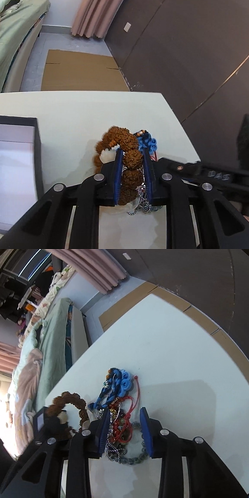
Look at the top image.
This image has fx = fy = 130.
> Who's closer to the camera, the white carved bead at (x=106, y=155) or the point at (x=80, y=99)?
Going with the white carved bead at (x=106, y=155).
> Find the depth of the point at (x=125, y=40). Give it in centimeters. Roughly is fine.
About 111 cm from the camera.
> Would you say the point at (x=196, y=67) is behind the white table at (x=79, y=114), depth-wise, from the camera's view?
Yes.
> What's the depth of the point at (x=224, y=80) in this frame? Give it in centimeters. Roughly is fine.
It's roughly 47 cm from the lens.
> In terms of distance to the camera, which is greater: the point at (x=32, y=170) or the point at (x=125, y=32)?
The point at (x=125, y=32) sits farther back.
